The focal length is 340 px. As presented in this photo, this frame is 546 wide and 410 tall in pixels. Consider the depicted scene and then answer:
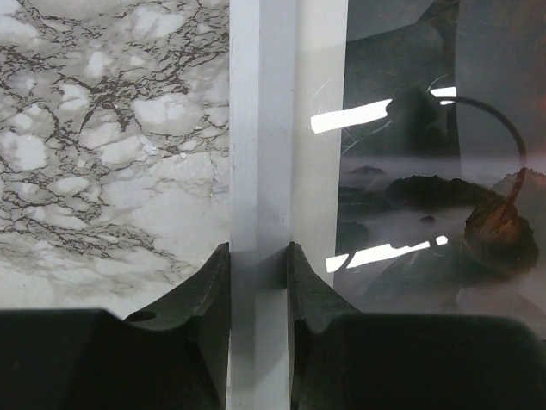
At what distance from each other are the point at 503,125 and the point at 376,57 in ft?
0.233

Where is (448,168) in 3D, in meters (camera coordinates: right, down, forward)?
(0.090, -0.019, 0.172)

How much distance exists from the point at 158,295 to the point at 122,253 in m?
0.033

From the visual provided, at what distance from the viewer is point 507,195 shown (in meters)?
0.171

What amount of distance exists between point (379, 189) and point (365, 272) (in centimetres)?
4.6

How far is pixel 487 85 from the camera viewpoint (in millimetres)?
162

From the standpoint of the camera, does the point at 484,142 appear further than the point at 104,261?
No

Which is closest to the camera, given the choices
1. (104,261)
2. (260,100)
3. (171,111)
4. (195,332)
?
(195,332)

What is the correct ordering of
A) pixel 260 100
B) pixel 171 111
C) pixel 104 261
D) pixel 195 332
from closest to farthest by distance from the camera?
pixel 195 332 < pixel 260 100 < pixel 171 111 < pixel 104 261

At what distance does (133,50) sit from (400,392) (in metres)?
0.207

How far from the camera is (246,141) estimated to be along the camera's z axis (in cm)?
12.9

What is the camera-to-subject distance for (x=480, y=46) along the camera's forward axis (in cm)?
16.0

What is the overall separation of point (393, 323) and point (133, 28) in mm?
205

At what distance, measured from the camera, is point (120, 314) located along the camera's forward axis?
21.4 centimetres

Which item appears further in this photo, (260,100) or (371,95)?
(371,95)

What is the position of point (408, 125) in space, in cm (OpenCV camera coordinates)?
(6.9, -4.0, 17.1)

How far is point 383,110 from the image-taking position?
17.1 cm

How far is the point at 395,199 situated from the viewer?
0.178 metres

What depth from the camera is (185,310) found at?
0.078m

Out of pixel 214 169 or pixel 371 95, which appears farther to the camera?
pixel 214 169

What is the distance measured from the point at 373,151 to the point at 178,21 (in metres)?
0.125

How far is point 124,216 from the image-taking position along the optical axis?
203 millimetres

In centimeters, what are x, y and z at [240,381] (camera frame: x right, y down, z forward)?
(-1.4, 7.5, 14.1)
